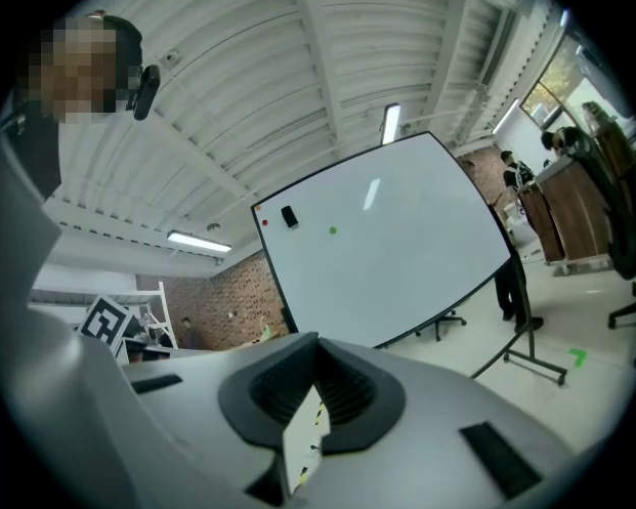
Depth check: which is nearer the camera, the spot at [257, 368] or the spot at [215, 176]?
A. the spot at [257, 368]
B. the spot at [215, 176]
A. the spot at [257, 368]
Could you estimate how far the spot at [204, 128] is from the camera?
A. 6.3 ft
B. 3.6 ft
B. 3.6 ft
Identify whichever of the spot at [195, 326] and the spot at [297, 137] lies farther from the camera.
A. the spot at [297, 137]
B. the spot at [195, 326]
B. the spot at [195, 326]
